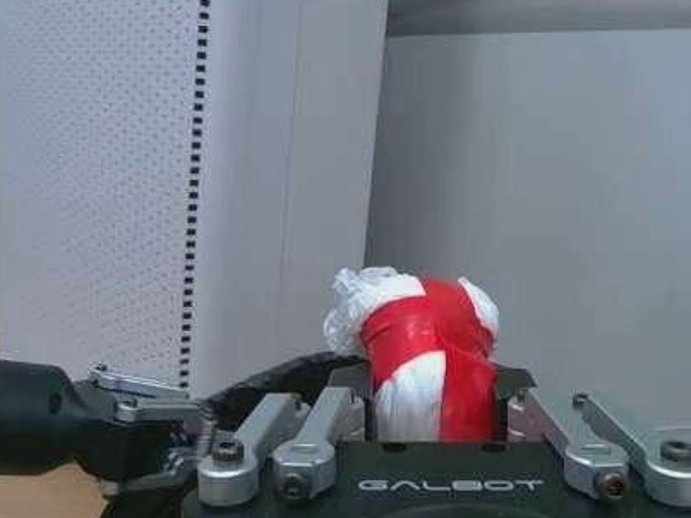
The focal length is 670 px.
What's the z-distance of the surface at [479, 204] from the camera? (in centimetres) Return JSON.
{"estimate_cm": 112.9}
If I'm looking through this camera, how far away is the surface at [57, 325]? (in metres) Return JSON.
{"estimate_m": 1.006}
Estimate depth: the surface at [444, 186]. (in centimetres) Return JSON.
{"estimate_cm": 117.5}
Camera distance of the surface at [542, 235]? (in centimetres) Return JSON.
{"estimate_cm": 105.2}
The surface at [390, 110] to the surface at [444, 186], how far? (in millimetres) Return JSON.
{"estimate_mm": 188}
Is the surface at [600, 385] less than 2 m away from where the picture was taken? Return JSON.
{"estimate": true}
